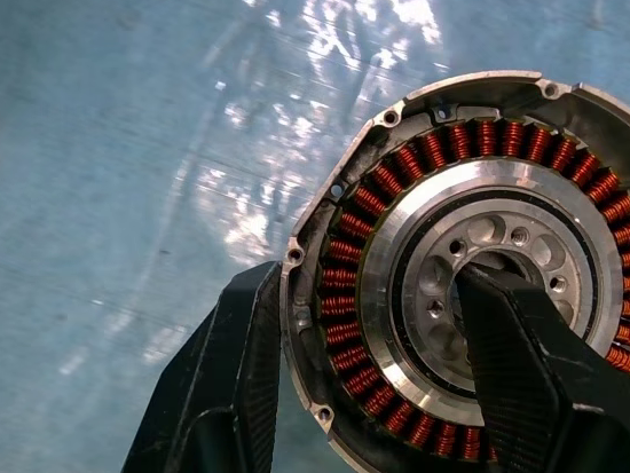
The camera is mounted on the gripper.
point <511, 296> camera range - 77mm.
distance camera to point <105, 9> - 132mm.
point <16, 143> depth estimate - 127mm.
